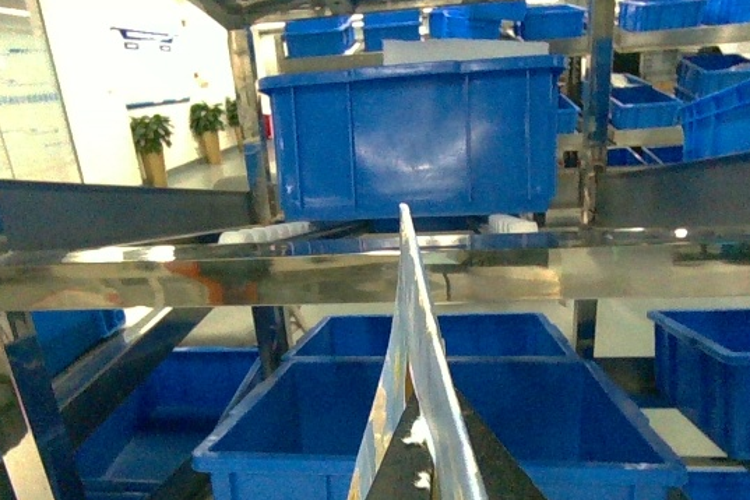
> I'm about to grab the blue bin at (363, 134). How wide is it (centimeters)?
16.9 centimeters
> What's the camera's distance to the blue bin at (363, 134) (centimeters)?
65.5 centimeters
